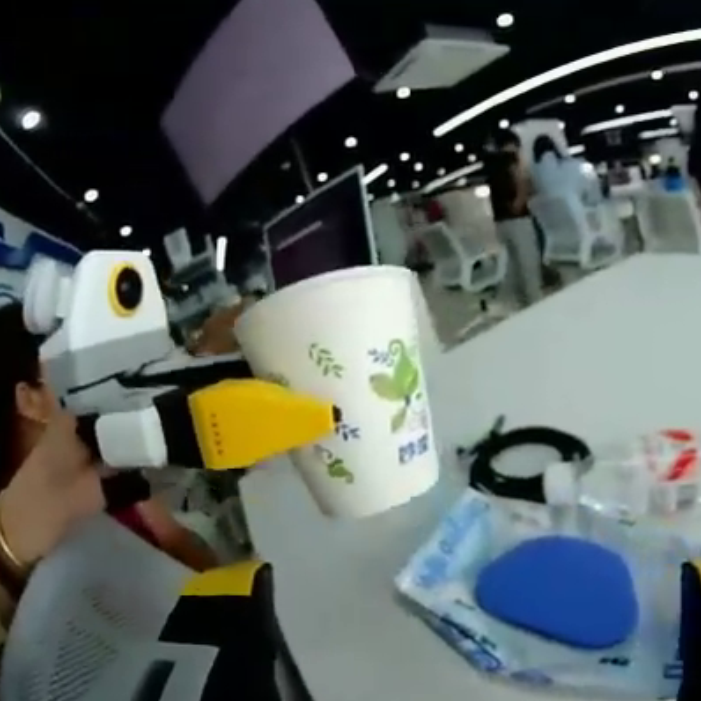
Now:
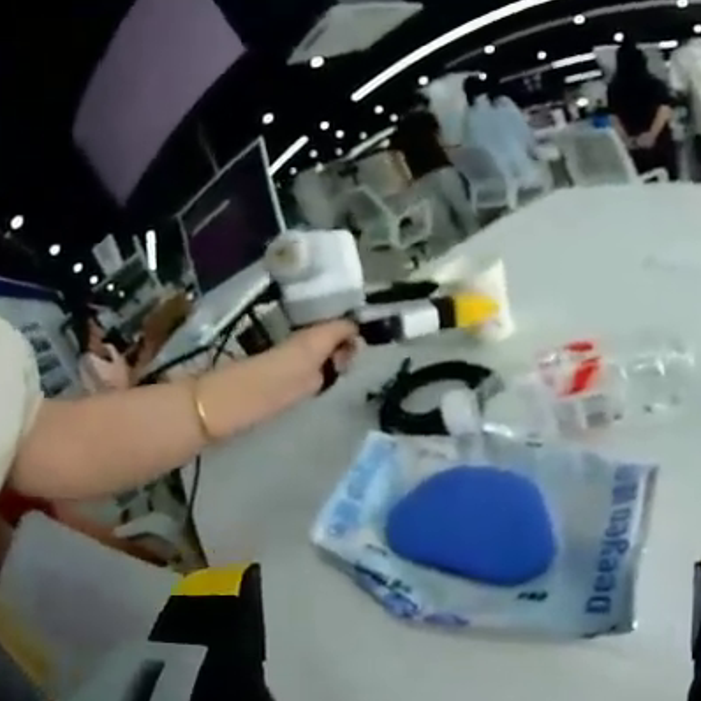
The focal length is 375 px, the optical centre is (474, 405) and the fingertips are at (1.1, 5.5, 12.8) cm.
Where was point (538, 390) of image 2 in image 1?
[639, 472]
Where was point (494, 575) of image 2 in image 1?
[579, 639]
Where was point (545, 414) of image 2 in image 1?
[640, 495]
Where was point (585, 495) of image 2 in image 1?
[669, 573]
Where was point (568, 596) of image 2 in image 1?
[648, 663]
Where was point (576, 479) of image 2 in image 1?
[662, 558]
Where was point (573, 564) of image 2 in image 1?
[655, 635]
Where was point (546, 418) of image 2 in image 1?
[641, 498]
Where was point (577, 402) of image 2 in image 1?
[672, 487]
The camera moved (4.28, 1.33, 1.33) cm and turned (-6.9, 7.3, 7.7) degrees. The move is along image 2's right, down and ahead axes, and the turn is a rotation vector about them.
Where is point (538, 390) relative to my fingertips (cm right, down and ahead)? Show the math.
In image 1: (639, 472)
Lens distortion: too large to triangulate
Estimated depth ≈ 23.2 cm
Right of the camera = (x - centre x) × depth / focal length = (538 - 474) × 23.2 / 375 = 4.0 cm
Down from the camera = (y - centre y) × depth / focal length = (390 - 405) × 23.2 / 375 = -0.9 cm
From the fingertips = (right, down, depth) - fingertips = (4.0, -0.9, 23.2) - (1.1, 5.5, 12.8) = (2.9, -6.4, 10.4) cm
Between the fingers? no
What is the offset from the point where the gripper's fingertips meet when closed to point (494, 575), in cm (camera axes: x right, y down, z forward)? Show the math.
In image 1: (579, 639)
Lens distortion: too large to triangulate
Estimated depth ≈ 18.6 cm
Right of the camera ≈ 1.1 cm
Down from the camera ≈ 9.1 cm
From the fingertips = (right, down, depth) - fingertips = (1.1, 9.1, 18.6) - (1.1, 5.5, 12.8) = (0.0, 3.6, 5.8) cm
Between the fingers? no
